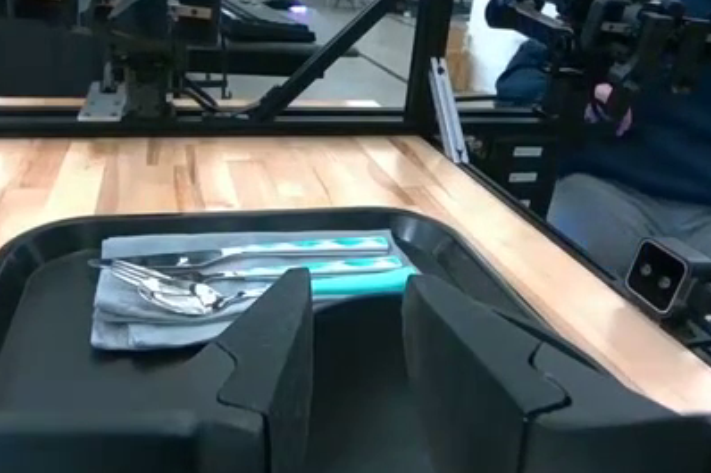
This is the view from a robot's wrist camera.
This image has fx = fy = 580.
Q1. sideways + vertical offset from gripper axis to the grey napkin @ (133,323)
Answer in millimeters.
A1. Left 119 millimeters, then down 144 millimeters.

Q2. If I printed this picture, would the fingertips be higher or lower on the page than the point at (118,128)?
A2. Lower.

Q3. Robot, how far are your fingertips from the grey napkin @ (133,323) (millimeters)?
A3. Around 283 millimeters.

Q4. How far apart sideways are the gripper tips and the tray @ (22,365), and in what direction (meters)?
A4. Left 0.177 meters.

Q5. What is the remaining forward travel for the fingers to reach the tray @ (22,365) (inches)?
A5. Around 7.2 inches.

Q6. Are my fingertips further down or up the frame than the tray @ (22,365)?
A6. Up.

